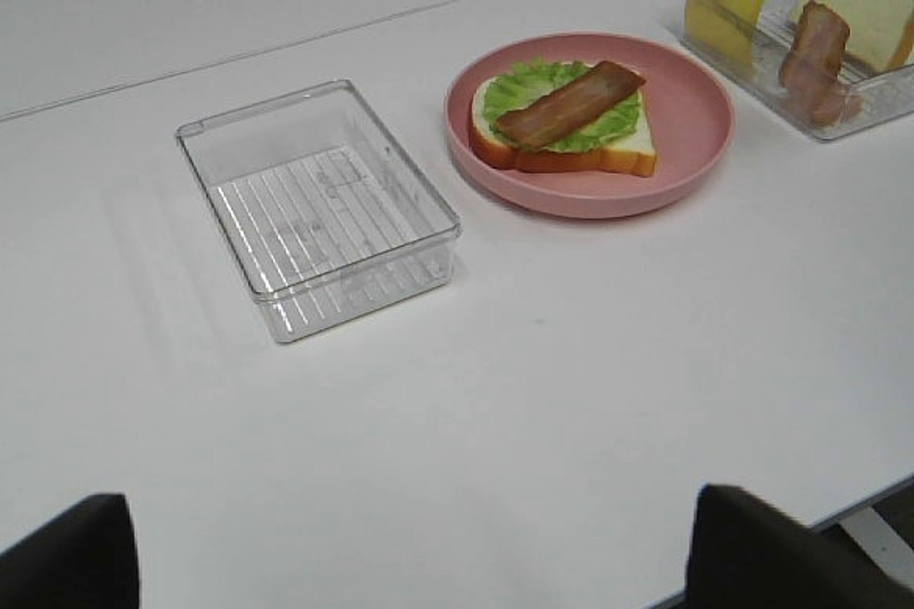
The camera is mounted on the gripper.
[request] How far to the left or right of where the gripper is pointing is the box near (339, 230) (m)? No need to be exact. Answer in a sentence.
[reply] I need to move sideways to line up with the box near (339, 230), and the move is 0.04 metres left.
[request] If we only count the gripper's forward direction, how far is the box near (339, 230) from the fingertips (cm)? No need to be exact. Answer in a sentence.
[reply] Along the gripper's pointing direction, the box near (339, 230) lies ahead of the fingertips by 43 centimetres.
